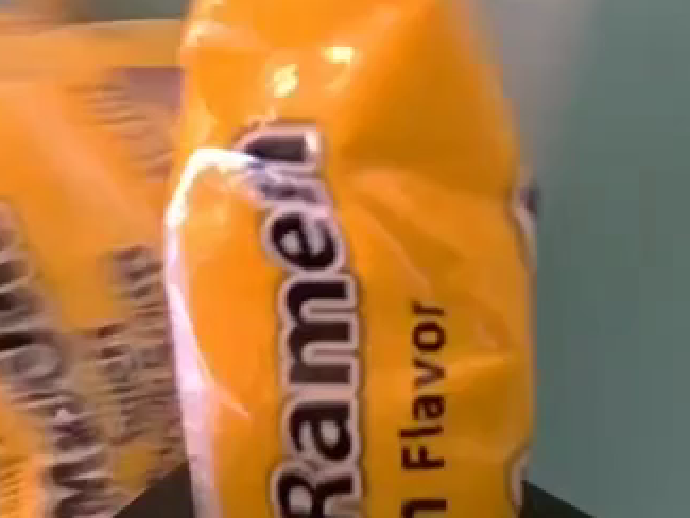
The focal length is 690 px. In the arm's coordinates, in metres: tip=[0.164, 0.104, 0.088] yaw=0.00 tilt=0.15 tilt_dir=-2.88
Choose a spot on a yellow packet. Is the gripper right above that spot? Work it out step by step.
Yellow packet: pixel (347, 270)
Where the gripper would land: (335, 470)
Gap right in the picture ≈ 0.002 m
Gap up in the picture ≈ 0.042 m
Picture right, in the arm's axes = (cos(yaw), sin(yaw)) = (cos(0.00), sin(0.00)) = (1.000, 0.000)
Picture up, in the arm's axes = (-sin(yaw), cos(yaw)) = (0.000, 1.000)
Move = gap right · picture right + gap up · picture up = 0.002 · (1.000, 0.000) + 0.042 · (0.000, 1.000) = (0.002, 0.042) m
New position = tip + move = (0.164, 0.104) + (0.002, 0.042) = (0.166, 0.146) m
Length of the move = √(0.002² + 0.042²) = 0.042 m
Lined up (within 0.02 m)? 0.042 ≥ 0.02, so no
